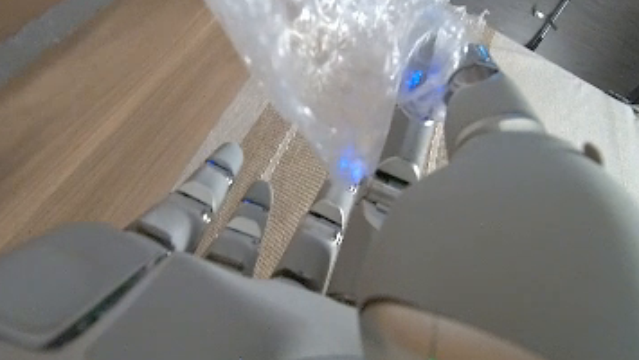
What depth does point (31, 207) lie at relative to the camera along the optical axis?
24.8 centimetres

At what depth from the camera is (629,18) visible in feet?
5.797

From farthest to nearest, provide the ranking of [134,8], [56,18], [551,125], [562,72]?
[562,72] > [551,125] > [134,8] > [56,18]

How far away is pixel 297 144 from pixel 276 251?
0.166 m

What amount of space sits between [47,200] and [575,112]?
0.939m

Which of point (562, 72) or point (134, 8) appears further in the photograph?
point (562, 72)

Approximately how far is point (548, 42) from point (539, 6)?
0.609 ft

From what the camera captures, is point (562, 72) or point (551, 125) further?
point (562, 72)

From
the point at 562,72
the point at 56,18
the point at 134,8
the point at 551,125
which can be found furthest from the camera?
the point at 562,72

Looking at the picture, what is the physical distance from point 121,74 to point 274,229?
246mm

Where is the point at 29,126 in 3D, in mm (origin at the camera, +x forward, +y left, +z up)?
(219, 153, 26)

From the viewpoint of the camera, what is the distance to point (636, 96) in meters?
1.978

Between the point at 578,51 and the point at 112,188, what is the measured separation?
2.223m

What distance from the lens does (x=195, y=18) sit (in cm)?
36.9

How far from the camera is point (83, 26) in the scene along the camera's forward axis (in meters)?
0.230

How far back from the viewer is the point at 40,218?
26.3cm

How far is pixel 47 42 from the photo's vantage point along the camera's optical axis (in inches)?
8.25

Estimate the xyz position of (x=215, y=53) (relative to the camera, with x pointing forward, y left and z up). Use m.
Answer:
(0.456, 0.116, 0.131)

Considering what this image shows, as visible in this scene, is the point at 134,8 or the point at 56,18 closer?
the point at 56,18

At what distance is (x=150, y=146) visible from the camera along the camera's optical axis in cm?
38.3

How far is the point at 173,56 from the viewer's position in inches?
14.09

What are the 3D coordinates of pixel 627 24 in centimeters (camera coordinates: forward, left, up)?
(178.3, -141.6, 66.0)

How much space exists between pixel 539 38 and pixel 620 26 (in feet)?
1.109
